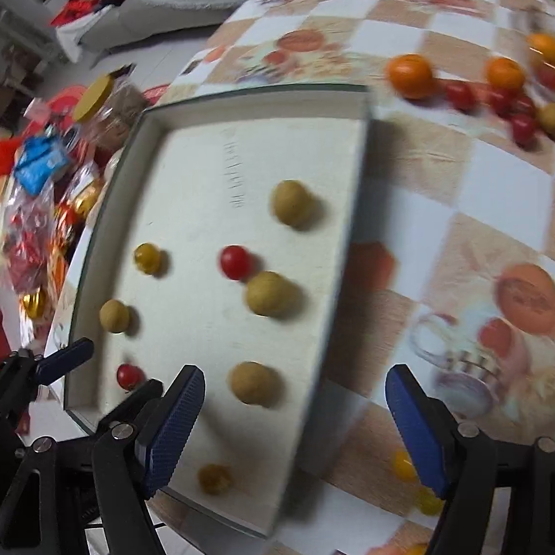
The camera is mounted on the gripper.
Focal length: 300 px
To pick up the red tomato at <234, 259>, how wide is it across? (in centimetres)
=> It measures about 2.0cm.
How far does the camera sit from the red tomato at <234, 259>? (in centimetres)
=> The depth is 17.9cm.
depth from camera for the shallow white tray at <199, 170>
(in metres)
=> 0.223m or so.
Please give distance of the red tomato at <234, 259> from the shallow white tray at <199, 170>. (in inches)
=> ~3.9in
